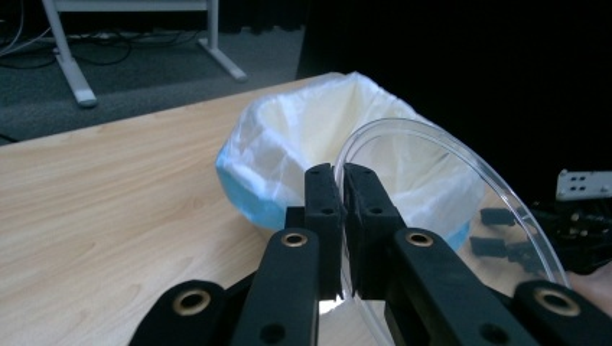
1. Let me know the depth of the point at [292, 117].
Roughly 287 millimetres.
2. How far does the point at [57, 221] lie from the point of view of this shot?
Roughly 305 millimetres.
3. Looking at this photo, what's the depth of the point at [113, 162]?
Roughly 371 millimetres.
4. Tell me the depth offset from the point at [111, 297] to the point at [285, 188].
Roughly -37 millimetres.
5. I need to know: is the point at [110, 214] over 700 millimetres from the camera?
No.
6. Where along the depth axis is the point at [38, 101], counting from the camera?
Roughly 1280 millimetres.
